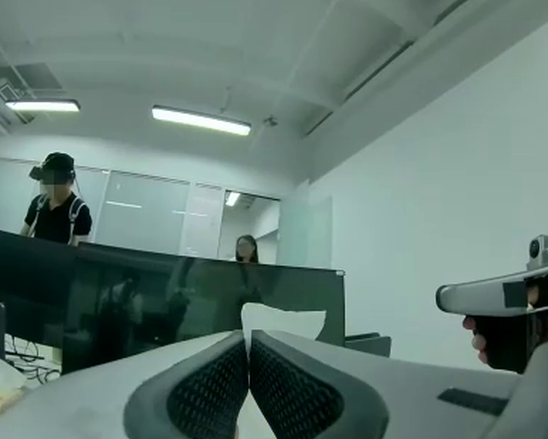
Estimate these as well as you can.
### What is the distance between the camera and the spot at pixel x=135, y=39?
178.5 centimetres

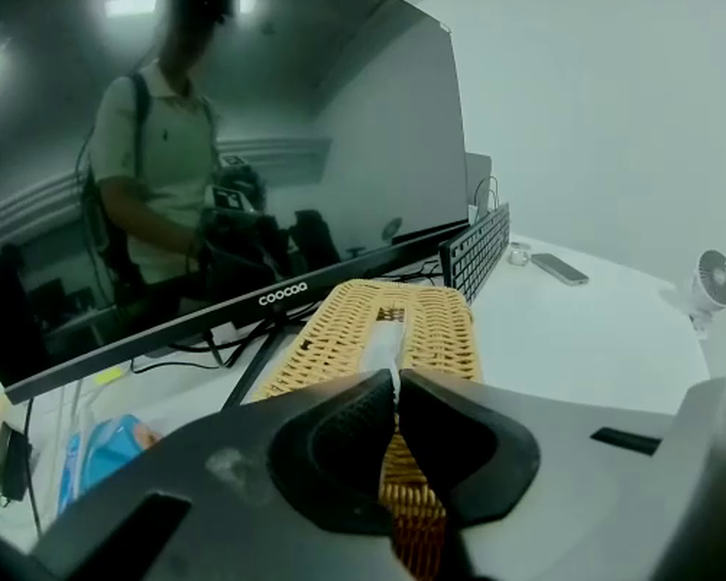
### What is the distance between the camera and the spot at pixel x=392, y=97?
18.6 centimetres

